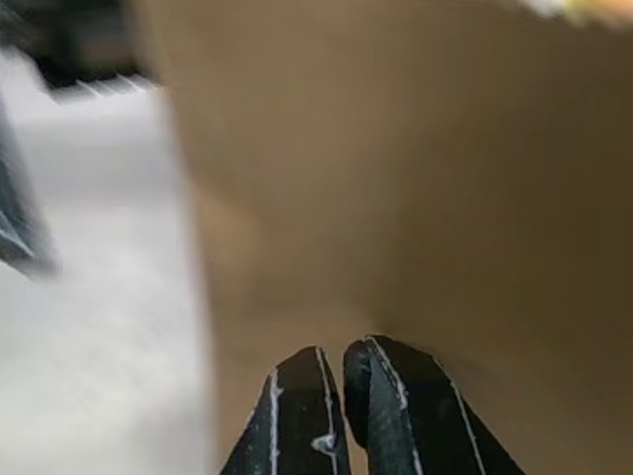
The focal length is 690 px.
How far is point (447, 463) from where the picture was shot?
0.219ft

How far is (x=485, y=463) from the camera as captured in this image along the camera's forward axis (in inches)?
2.68

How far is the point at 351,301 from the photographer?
9.5cm

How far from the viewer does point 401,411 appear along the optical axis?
0.238 feet

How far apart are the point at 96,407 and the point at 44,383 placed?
1.8 centimetres

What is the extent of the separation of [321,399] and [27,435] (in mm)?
133

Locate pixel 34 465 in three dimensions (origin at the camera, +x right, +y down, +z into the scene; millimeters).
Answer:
(-74, 60, 172)

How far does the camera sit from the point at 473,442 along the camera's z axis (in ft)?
0.229

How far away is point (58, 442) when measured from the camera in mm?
177

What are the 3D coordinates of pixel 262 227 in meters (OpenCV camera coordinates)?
(-0.008, -0.001, 0.099)

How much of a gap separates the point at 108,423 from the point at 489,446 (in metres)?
0.138

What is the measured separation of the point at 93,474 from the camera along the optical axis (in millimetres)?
171

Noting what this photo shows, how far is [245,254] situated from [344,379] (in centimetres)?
2.7

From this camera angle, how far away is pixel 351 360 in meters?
0.087

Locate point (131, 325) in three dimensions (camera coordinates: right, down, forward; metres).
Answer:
(-0.056, 0.027, 0.206)

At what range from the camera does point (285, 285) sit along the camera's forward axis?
0.102m
